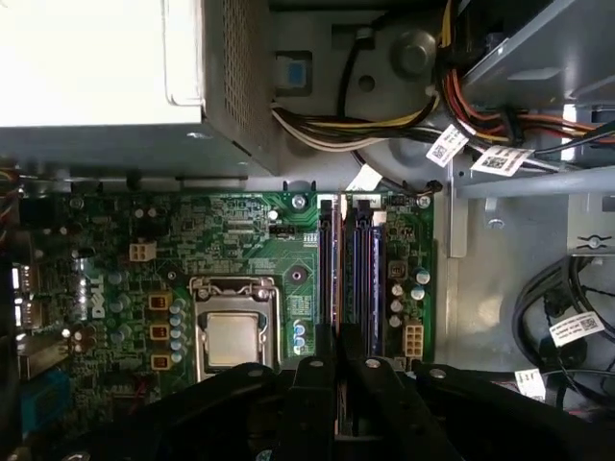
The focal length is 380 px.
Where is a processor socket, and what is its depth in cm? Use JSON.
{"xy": [235, 307], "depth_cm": 22.4}
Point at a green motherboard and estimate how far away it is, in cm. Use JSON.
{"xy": [125, 268], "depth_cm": 22.7}
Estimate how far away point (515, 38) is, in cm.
13.1
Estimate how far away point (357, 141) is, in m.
0.220
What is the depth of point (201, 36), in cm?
7.8
